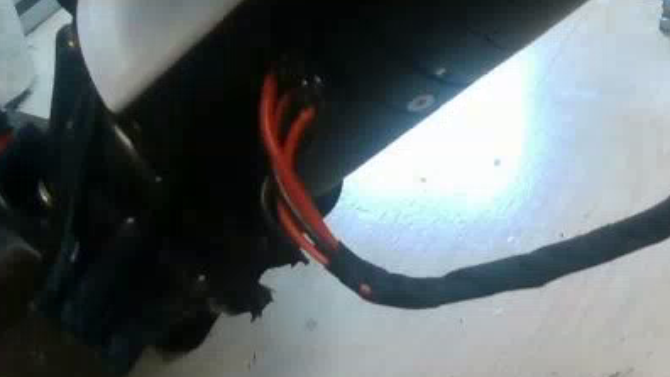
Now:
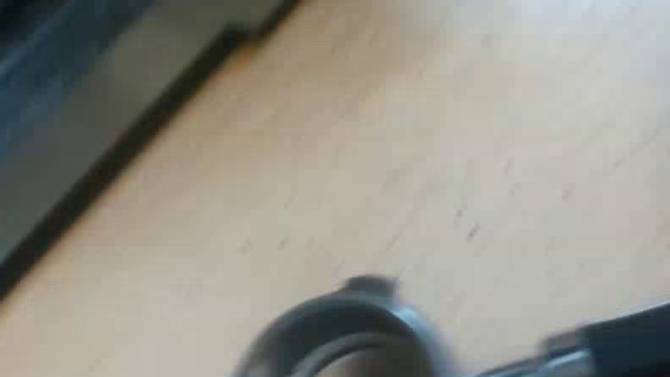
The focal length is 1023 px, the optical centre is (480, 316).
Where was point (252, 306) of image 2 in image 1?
out of view
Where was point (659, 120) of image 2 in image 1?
[462, 369]
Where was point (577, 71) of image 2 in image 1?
[389, 338]
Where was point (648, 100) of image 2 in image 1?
[452, 354]
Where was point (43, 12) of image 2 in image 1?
out of view
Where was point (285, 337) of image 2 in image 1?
out of view
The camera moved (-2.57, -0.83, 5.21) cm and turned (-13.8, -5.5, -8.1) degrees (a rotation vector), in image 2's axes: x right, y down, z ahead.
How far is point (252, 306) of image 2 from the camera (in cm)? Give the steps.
Same point in image 1: out of view, so can't triangulate
Depth ~ 31.2 cm
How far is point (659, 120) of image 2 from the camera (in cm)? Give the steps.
Same point in image 1: (462, 369)
Lens distortion: small
With the camera's turn undone = (462, 369) rotated by (13.8, 5.5, 8.1) degrees = (571, 125)
Shift in x = 571 - 659 = -88 px
Pixels from centre = 571 - 480 = 91 px
Depth = (focal length * move right - pixels from centre * move ahead) / shift = (1023 * (-2.57) - 91 * 5.21) / (-88) = (-2629.11 - 474.11) / (-88) = -3103.22 / (-88) = 35.3 cm
